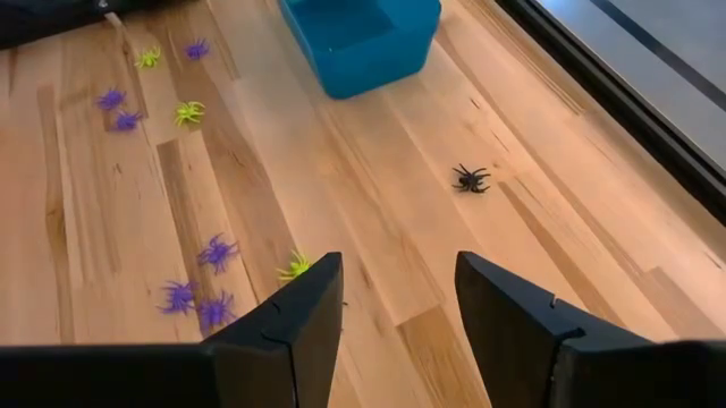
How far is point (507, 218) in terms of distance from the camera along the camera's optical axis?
307mm

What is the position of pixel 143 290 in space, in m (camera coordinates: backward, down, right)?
(-0.289, 0.069, -0.181)

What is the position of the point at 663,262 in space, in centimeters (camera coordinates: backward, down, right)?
(-28.6, 4.6, 22.9)

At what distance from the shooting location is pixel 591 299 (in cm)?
27.5

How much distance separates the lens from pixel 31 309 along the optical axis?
285 millimetres

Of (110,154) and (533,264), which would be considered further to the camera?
(110,154)

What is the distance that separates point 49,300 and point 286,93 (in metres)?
0.270

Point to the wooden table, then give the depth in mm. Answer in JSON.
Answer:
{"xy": [374, 170], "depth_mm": 333}

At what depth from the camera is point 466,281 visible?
0.096m

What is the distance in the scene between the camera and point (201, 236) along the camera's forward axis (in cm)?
30.9

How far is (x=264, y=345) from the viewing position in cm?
5.6

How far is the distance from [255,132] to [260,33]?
5.67 inches

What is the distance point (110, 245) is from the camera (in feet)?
1.010

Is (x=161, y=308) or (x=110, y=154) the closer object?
(x=161, y=308)

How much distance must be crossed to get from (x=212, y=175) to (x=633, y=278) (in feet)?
1.191

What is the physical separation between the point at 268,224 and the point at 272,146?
81 millimetres

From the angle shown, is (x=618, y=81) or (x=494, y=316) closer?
(x=494, y=316)

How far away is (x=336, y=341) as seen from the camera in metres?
0.094
